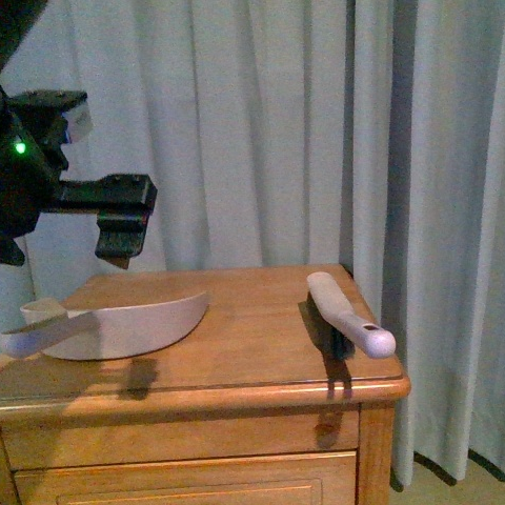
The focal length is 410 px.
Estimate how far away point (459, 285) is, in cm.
83.9
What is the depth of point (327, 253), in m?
0.78
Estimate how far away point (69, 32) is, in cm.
68.4
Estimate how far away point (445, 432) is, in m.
0.93
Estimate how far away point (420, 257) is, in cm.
84.3
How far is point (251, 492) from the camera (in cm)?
46.7
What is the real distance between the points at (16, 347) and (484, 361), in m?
0.82
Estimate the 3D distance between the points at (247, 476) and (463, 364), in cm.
56.1
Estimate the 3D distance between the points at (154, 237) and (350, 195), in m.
0.36
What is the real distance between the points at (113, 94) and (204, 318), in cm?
40.0
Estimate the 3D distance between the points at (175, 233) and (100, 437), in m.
0.39
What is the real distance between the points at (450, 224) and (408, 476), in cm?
51.9
